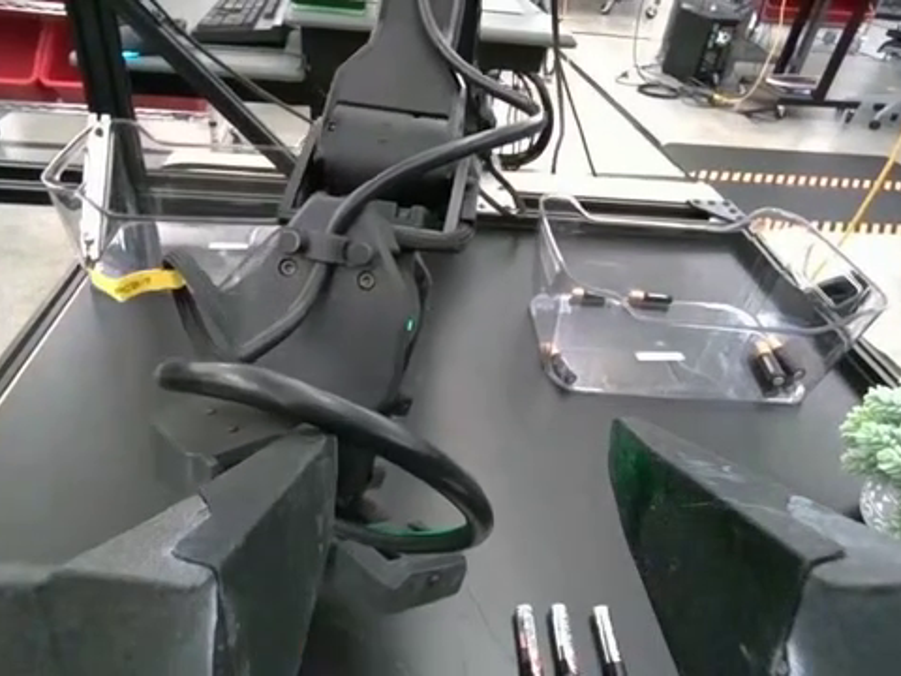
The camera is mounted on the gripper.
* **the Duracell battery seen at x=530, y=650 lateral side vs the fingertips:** right
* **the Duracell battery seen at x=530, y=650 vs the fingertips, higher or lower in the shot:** lower
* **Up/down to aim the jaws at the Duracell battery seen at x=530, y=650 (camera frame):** down
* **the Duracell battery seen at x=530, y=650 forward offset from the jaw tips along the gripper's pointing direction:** 15 cm
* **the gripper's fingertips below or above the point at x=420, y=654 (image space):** above
